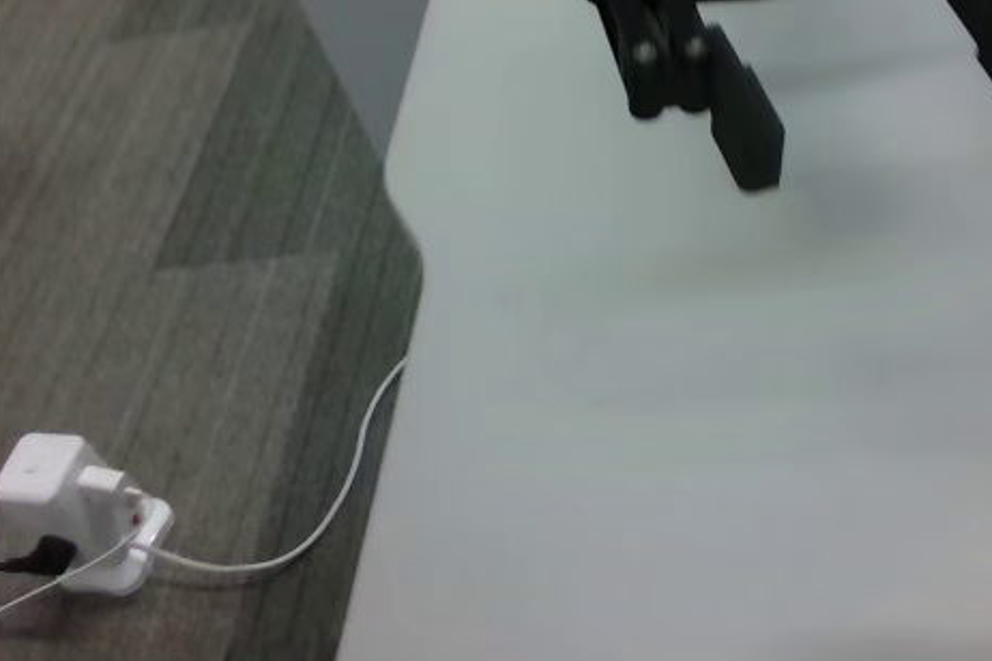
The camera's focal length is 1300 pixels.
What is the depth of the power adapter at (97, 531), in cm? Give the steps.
Real span ≈ 17.0 cm
Endpoints: (6, 461), (149, 571)
Span in pixels = √((149 - 6)² + (571 - 461)²) = 180 px
Depth = focal length · real span / span in pixels = 1300 · 17.0 / 180 = 122.8 cm
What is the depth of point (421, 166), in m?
0.44
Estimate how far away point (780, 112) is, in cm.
42.2
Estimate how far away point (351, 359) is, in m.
1.41
